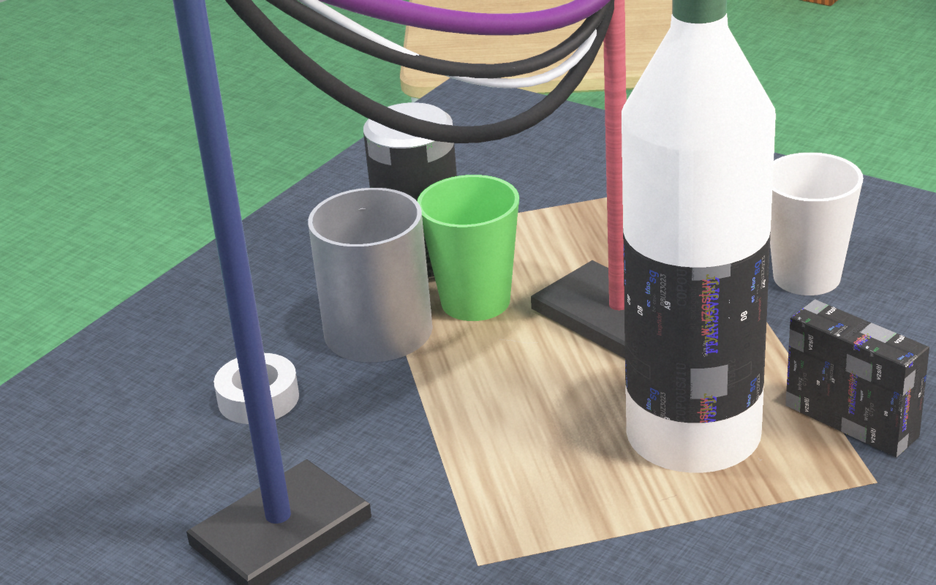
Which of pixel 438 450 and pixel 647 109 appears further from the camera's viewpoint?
pixel 438 450

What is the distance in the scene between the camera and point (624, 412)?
3.545 ft

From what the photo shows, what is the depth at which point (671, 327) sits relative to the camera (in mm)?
967

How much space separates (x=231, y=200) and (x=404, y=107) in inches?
14.28

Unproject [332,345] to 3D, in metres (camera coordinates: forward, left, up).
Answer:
(1.157, 0.097, -0.038)

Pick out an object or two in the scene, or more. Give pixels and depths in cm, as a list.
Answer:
- mug (373, 276): 110.7 cm

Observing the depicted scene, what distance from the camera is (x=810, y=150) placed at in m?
3.050

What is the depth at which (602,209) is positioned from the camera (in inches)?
51.22

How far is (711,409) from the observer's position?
3.269 ft

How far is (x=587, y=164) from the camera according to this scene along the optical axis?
53.70 inches

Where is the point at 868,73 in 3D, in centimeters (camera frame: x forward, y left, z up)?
(329.8, -81.7, 44.7)

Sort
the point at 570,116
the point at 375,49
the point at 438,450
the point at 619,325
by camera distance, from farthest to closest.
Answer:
1. the point at 570,116
2. the point at 619,325
3. the point at 438,450
4. the point at 375,49

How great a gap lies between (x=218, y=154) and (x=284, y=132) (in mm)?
2429

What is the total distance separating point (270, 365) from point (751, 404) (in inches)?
13.10

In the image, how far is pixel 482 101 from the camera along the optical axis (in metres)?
1.475

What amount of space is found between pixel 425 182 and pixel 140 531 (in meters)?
0.333

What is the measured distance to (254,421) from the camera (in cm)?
94.5

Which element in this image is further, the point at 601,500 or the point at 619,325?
the point at 619,325
